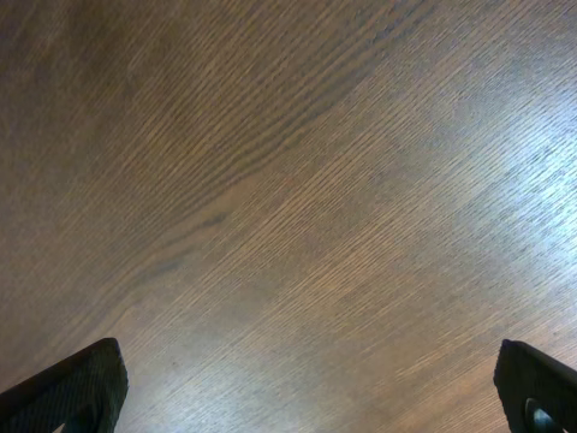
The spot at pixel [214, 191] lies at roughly 250 millimetres from the camera.
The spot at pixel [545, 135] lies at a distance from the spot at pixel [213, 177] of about 199 millimetres.
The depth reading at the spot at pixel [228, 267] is 272 millimetres.
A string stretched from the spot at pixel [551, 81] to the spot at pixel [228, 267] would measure 225 millimetres.
